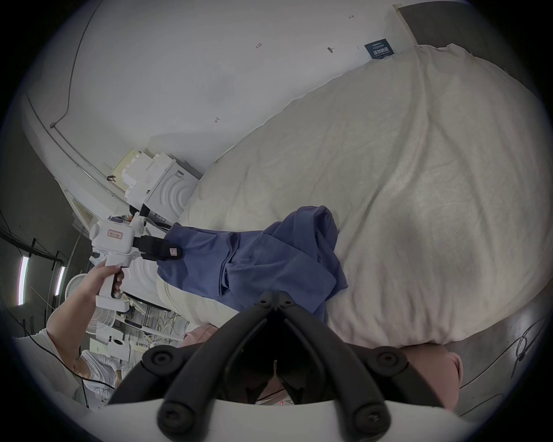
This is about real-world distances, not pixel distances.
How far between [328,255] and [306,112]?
0.600 metres

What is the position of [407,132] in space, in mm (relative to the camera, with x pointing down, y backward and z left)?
(-166, -211, -243)

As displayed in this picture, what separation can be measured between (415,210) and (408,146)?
0.422 ft

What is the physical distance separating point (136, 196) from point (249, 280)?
1.368 m

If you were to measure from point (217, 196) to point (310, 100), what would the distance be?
638 millimetres

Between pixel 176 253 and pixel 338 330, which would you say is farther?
pixel 176 253

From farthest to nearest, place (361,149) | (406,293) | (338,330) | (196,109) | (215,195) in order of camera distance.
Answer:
1. (196,109)
2. (215,195)
3. (361,149)
4. (338,330)
5. (406,293)

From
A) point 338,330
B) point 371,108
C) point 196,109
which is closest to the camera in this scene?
point 338,330

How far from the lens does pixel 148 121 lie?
41.87 inches

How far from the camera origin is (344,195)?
25.3 centimetres

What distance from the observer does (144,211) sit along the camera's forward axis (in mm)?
1034

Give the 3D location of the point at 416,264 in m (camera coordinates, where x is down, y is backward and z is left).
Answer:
(0.048, -0.136, -0.158)

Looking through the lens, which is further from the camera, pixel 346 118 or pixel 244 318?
pixel 346 118

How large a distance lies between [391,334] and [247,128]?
1374mm

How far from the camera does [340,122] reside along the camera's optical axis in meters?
0.362

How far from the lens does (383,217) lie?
0.618 feet

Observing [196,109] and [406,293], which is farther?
[196,109]

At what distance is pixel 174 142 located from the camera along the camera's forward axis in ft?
4.179

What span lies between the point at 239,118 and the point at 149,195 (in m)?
0.948

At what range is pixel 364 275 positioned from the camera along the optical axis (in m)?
0.173

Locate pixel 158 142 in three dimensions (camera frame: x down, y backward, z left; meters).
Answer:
(-0.816, -1.265, 1.218)

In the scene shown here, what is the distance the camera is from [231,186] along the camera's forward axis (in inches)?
25.03

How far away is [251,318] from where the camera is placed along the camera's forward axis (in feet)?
0.238
